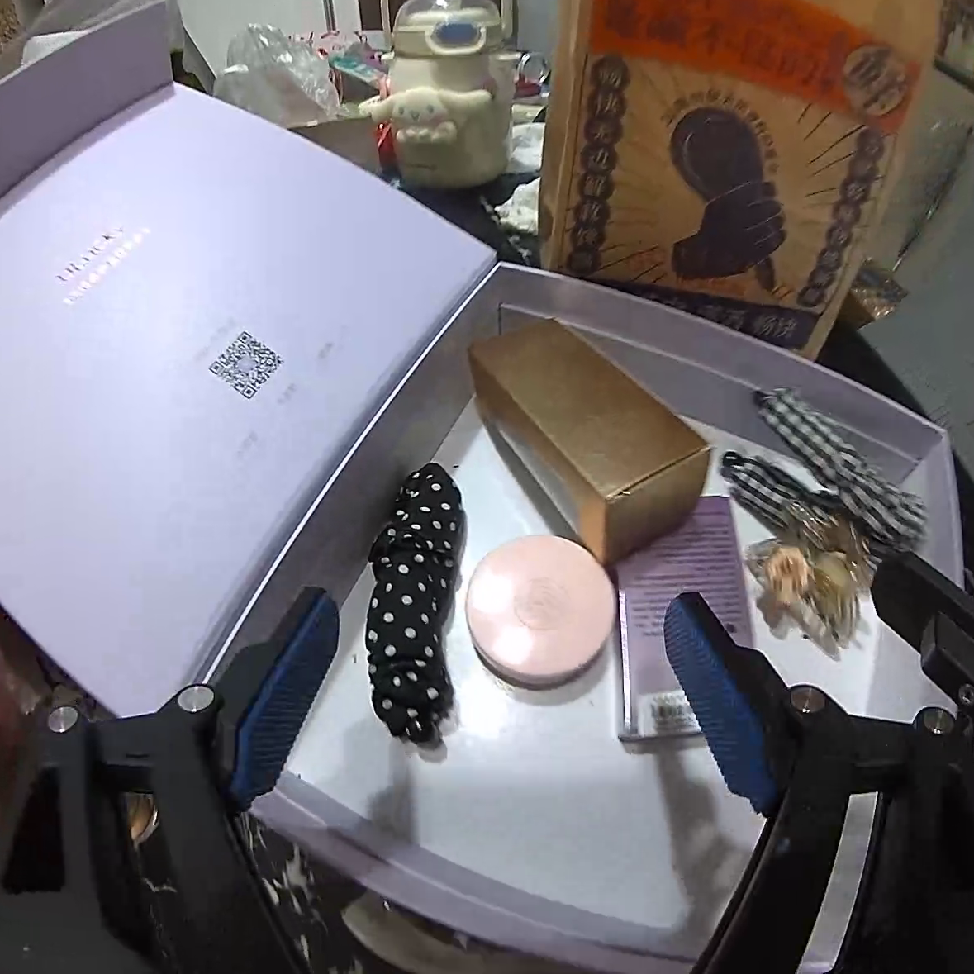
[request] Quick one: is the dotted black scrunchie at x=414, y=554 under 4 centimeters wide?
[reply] Yes.
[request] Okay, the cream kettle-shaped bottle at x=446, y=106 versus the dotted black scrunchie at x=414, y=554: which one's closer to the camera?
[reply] dotted black scrunchie
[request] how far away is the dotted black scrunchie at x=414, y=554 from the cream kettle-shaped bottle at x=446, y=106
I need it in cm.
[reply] 29.1
